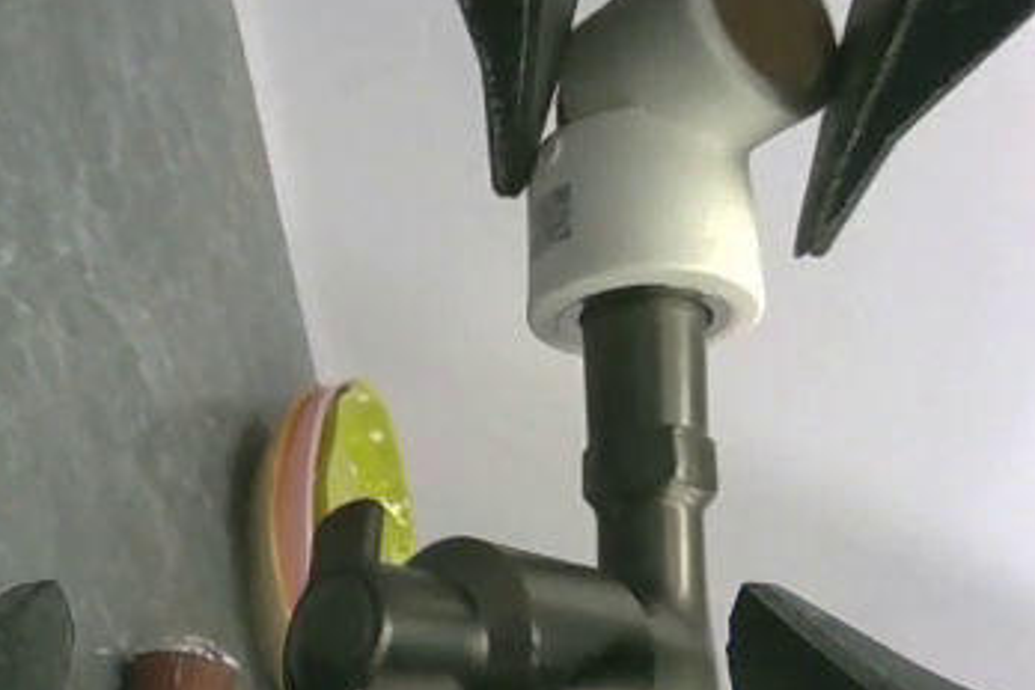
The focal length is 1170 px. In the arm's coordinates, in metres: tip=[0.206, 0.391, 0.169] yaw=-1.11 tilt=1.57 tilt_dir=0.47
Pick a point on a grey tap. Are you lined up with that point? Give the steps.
Grey tap: at (581, 646)
Where the gripper would land if lowered straight down: (396, 602)
Offset right in the image ≈ 0.004 m
Offset up in the image ≈ -0.008 m
Image right, in the arm's axes = (cos(yaw), sin(yaw)) = (cos(-1.11), sin(-1.11)) = (0.445, -0.896)
Image up, in the arm's axes = (-sin(yaw), cos(yaw)) = (0.896, 0.445)
Move = offset right × image right + offset up × image up = 0.004 × (0.445, -0.896) + (-0.008) × (0.896, 0.445) = (-0.005, -0.007) m
New position = tip + move = (0.206, 0.391) + (-0.005, -0.007) = (0.201, 0.384) m
Distance to move = √((-0.005)² + (-0.007)²) = 0.009 m
Lined up (within 0.02 m)? 0.009 < 0.02, so yes
